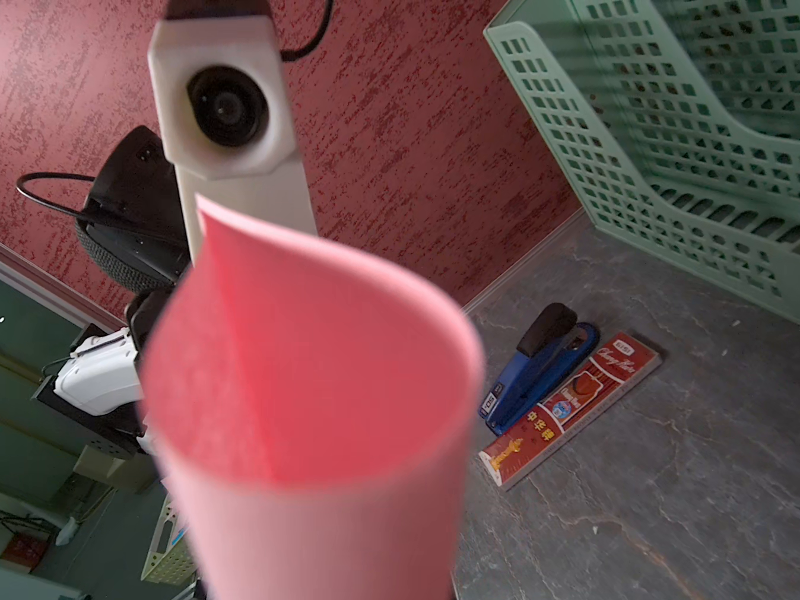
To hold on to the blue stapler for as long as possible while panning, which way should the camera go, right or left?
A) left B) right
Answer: B)
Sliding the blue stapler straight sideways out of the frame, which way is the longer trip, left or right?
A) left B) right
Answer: A)
